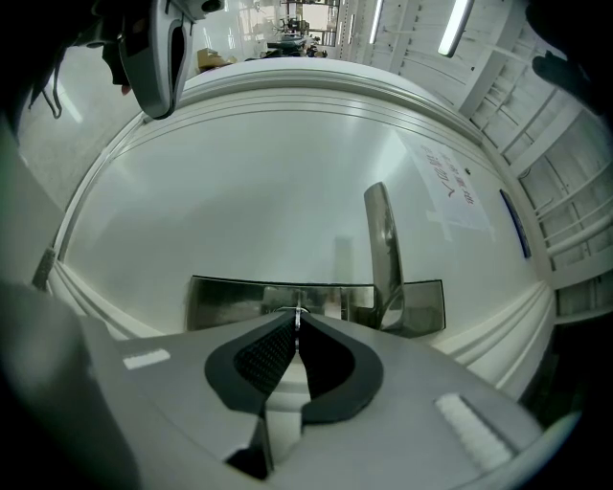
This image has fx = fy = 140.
Locate the lock plate with one point. (Use "can't see it" if it's out of view.)
Answer:
<231, 301>
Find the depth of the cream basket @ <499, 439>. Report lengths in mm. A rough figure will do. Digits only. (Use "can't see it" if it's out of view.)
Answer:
can't see it
the depth at pixel <200, 200>? Report lengths in mm. A rough figure will do. Digits only.
Answer:
195
